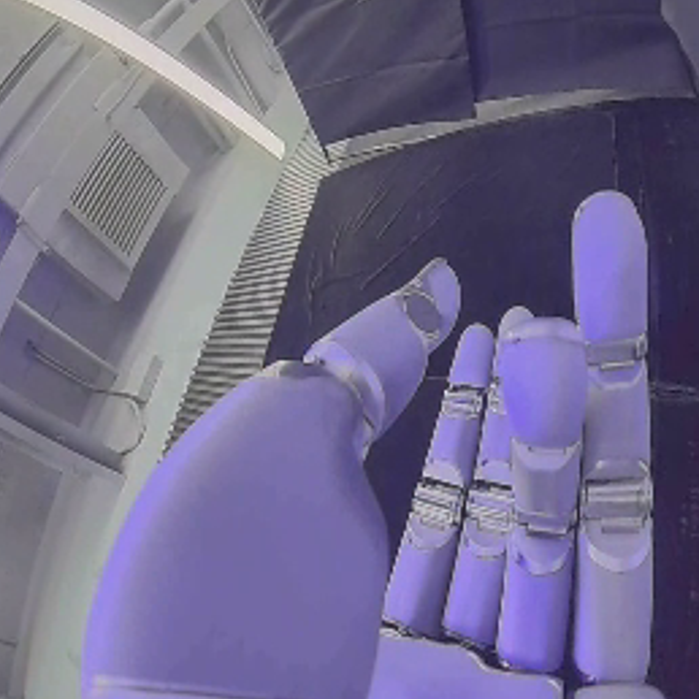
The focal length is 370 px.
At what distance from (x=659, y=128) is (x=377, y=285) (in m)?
0.929

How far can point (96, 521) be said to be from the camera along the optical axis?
1340 mm

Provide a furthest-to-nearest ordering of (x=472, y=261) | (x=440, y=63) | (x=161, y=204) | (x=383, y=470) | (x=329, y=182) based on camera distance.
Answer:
(x=161, y=204)
(x=329, y=182)
(x=440, y=63)
(x=472, y=261)
(x=383, y=470)

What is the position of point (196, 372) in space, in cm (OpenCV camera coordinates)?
(-56.7, 5.6, 130.3)

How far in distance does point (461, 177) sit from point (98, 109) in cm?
145.6

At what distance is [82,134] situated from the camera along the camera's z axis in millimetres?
1234

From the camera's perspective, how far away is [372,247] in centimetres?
110.4

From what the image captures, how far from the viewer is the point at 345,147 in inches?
58.04

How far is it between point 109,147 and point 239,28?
1341mm

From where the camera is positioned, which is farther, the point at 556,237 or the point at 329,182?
the point at 329,182

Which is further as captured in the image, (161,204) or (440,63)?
(161,204)

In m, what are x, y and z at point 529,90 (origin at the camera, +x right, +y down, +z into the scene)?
(0.615, -0.757, 1.117)

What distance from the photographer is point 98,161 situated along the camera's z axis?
1.368 meters

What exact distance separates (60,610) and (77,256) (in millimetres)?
1301

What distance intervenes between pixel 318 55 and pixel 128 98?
832 mm

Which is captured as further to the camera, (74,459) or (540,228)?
(74,459)

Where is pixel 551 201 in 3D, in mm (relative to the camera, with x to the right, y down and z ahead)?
(518, -326, 860)

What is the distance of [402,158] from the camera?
1247 mm

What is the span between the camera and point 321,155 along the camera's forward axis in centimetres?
156.0

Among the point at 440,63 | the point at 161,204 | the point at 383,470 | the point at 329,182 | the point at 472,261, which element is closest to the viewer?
the point at 383,470

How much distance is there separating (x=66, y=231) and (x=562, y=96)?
77.94 inches

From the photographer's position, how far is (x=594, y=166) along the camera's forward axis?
33.16 inches

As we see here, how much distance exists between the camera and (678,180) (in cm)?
69.3
